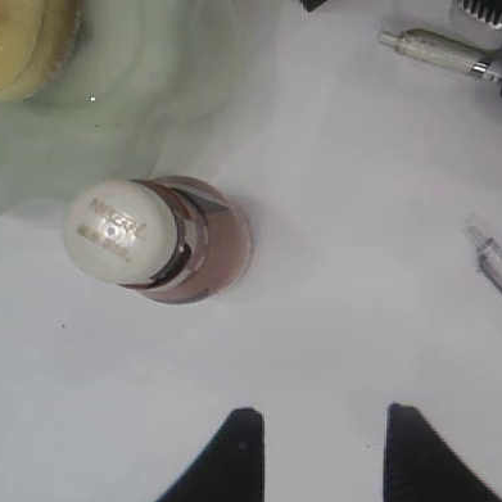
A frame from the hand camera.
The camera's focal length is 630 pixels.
The off-center distance of the silver pen at pixel <500, 270> from the gripper centerline is 100 millimetres to the right.
Projected onto the approach axis, the distance from the fingertips to the silver pen at pixel <500, 270> comes to 227 millimetres.
